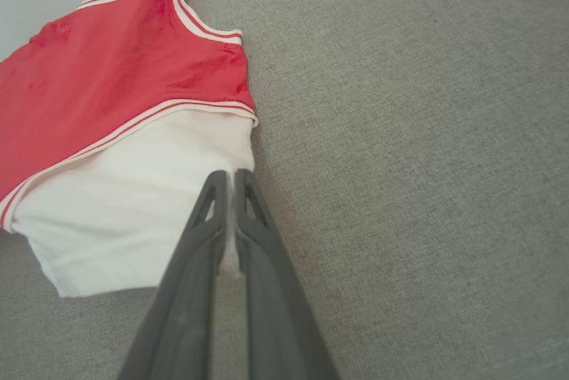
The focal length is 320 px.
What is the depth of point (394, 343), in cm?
13.6
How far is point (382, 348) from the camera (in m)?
0.14
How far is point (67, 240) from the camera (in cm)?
15.9
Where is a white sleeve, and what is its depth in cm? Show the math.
Position in the image: (131, 225)
Edges: (39, 262), (251, 149)
Span in the image = sqrt((251 - 39)^2 + (262 - 149)^2) = 240 px
Physical span: about 12.6 cm
Distance = focal length * physical span / span in the image = 320 * 12.6 / 240 = 16.8 cm
